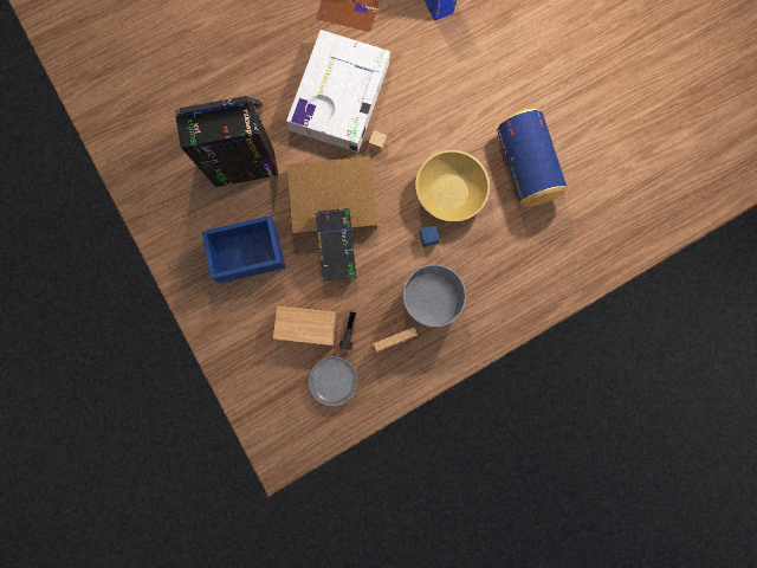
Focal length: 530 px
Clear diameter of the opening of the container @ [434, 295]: 8 centimetres
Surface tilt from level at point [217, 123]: 0 deg
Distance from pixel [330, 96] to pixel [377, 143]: 10 centimetres
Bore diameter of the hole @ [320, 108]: 4 centimetres
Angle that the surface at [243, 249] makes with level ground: 0 deg
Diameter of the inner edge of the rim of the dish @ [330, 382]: 6 centimetres
